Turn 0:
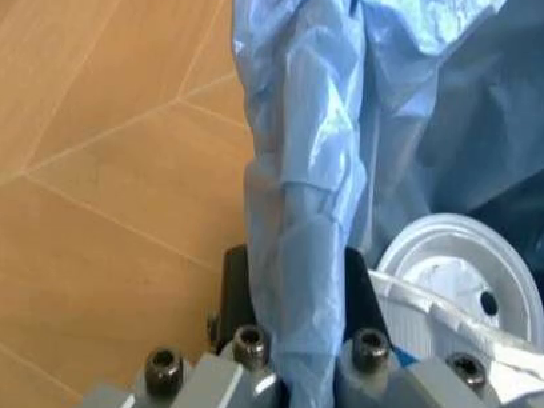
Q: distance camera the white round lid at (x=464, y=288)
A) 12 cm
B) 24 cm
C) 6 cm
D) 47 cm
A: B
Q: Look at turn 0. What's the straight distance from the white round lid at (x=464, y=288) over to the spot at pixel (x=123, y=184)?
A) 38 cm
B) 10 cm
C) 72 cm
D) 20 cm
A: A
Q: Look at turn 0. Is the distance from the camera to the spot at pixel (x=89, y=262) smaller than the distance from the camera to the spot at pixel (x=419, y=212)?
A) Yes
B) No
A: B
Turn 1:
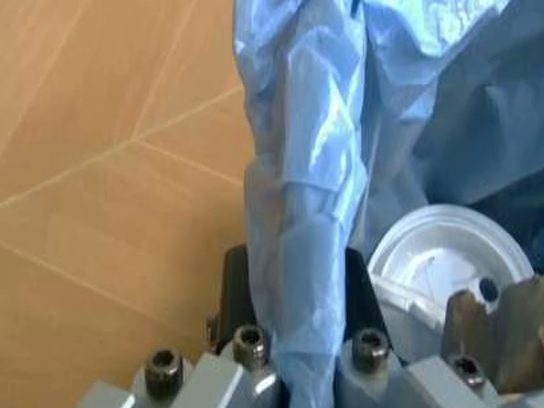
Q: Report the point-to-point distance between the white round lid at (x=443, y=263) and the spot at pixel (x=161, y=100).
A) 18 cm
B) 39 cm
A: B
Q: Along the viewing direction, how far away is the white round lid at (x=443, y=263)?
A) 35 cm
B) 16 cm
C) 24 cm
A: C
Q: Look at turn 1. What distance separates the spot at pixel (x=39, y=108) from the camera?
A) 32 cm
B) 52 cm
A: B
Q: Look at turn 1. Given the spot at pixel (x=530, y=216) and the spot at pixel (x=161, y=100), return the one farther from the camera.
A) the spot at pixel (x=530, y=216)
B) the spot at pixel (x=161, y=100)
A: B
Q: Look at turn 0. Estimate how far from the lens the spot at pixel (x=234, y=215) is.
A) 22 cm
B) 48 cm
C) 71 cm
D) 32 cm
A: B
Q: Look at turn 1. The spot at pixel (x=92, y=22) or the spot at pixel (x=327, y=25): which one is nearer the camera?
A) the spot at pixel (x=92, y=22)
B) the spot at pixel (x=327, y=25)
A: B
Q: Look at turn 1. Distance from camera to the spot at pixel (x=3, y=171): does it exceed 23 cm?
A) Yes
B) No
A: A
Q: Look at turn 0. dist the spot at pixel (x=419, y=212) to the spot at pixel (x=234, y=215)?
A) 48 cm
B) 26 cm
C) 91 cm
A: B
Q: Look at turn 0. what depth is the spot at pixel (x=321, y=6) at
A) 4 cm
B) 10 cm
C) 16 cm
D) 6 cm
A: B
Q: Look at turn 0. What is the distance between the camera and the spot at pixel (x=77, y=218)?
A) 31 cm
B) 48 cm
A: B
